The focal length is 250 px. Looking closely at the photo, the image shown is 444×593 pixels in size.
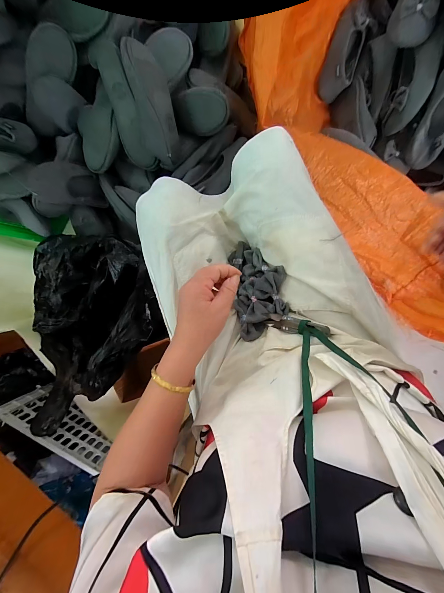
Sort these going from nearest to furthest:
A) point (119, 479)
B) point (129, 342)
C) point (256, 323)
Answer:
1. point (119, 479)
2. point (256, 323)
3. point (129, 342)

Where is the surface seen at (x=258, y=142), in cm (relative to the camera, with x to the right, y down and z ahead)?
(6.0, -25.1, 41.6)

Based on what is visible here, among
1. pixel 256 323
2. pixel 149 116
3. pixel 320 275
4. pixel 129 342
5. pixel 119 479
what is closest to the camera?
pixel 119 479

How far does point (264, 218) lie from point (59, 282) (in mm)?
551

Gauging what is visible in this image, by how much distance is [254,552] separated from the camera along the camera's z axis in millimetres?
149

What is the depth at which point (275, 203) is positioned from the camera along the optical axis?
1.272ft

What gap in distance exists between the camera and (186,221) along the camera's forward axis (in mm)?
421

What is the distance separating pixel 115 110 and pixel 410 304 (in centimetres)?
89.5

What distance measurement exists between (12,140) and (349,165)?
79.4 centimetres

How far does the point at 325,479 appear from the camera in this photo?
0.189 metres

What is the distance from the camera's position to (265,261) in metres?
0.425

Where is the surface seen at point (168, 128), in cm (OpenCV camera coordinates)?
(-12.9, -40.1, 61.0)

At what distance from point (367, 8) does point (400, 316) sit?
31.43 inches

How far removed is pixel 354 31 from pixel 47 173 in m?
0.894

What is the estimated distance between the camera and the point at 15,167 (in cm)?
64.9

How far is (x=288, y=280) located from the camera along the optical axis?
40.6 centimetres

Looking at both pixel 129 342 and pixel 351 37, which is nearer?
pixel 129 342

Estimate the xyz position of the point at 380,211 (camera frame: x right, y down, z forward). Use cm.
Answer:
(38.4, -20.6, 61.6)

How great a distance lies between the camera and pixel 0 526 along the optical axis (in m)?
0.388

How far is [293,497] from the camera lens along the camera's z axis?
18.0 cm

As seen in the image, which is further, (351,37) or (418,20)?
(351,37)

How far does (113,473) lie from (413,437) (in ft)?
0.997

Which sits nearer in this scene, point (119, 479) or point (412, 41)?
point (119, 479)
